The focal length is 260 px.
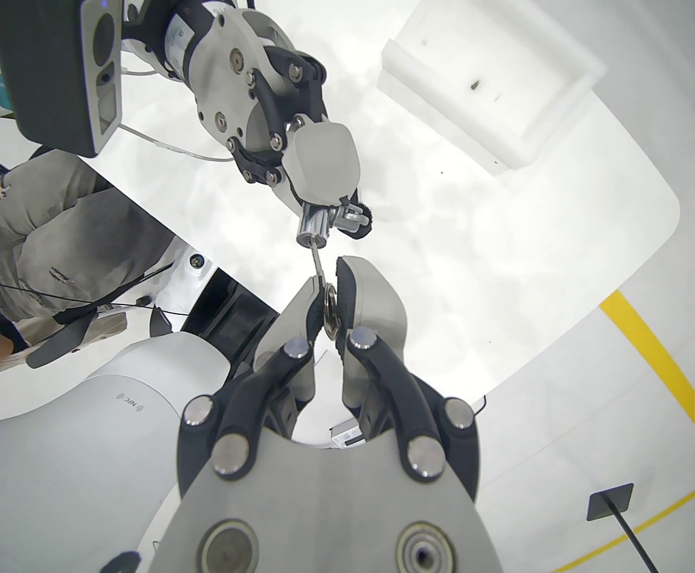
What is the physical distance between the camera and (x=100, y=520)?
230mm

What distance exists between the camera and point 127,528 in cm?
25.5

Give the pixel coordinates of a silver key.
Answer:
[317, 263]

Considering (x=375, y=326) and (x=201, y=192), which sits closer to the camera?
(x=375, y=326)

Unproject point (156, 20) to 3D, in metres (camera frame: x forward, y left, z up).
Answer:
(0.143, 0.109, 0.157)

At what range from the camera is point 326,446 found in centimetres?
147.8

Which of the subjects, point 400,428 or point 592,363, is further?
point 592,363

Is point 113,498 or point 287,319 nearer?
point 287,319

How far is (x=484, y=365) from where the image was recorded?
497 mm

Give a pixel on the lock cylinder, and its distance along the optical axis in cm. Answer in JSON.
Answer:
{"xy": [313, 224], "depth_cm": 15.3}

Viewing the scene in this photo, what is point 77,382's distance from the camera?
5.011ft

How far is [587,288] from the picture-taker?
42.8 centimetres

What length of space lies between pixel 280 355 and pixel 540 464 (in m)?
2.022

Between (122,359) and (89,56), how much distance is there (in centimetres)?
47.3

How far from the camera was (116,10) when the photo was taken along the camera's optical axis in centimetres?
8.6

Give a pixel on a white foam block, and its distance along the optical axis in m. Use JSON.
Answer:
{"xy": [488, 93], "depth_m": 0.351}

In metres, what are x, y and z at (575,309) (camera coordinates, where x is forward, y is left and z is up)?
(0.443, -0.433, -0.057)

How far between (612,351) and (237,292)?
5.561 ft

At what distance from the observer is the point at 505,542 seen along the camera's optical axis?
1605 millimetres

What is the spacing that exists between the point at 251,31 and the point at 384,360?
0.172 m
